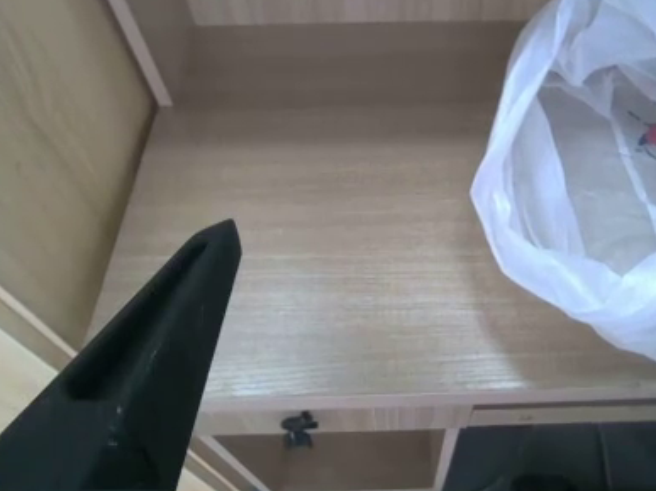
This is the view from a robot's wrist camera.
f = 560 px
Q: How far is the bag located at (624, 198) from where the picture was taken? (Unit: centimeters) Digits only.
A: 50
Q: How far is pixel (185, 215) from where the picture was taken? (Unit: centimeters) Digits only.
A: 54
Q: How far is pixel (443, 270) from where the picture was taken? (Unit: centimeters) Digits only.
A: 48
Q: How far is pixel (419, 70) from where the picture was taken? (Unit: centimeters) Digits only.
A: 64
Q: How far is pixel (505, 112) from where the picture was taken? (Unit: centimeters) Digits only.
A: 48
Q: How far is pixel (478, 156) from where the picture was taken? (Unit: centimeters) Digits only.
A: 55
